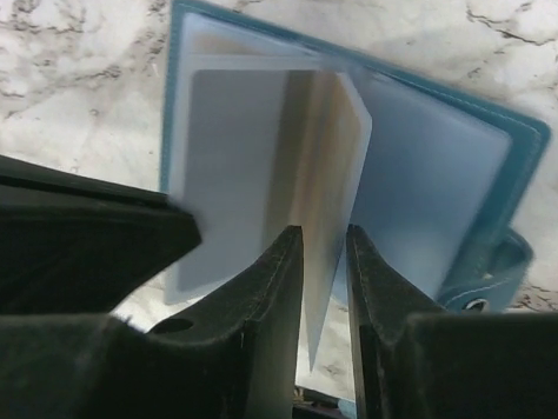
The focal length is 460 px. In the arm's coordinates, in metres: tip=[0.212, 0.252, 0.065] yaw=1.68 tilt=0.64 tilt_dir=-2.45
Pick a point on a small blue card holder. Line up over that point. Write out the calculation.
Small blue card holder: at (452, 158)
Where the gripper would land: (372, 185)
Offset right in the picture: about 0.032 m
Offset up in the picture: about 0.015 m
Picture right, in the arm's axes = (cos(yaw), sin(yaw)) = (cos(1.68), sin(1.68)) = (-0.109, 0.994)
Picture up, in the arm's axes = (-sin(yaw), cos(yaw)) = (-0.994, -0.109)
Move = offset right * picture right + offset up * picture up = 0.032 * (-0.109, 0.994) + 0.015 * (-0.994, -0.109) = (-0.018, 0.030) m
Target = tip + move = (0.212, 0.252) + (-0.018, 0.030) = (0.194, 0.282) m
Length of the move = sqrt((-0.018)^2 + 0.030^2) = 0.035 m
Lined up to begin with (within 0.02 m)? 0.035 >= 0.02, so no
